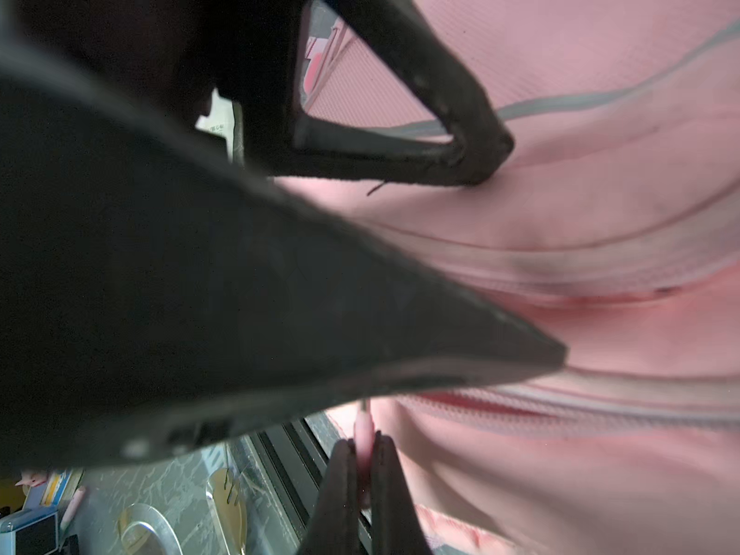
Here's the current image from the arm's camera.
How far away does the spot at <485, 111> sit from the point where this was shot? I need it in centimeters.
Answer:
approx. 7.7 centimeters
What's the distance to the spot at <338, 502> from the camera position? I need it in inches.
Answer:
approx. 2.6 inches
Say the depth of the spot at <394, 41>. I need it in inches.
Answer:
approx. 2.5 inches
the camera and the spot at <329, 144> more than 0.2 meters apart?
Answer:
no
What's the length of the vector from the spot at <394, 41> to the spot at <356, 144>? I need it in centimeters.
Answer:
approx. 2.9 centimeters
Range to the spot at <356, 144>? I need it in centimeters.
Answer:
approx. 9.0 centimeters
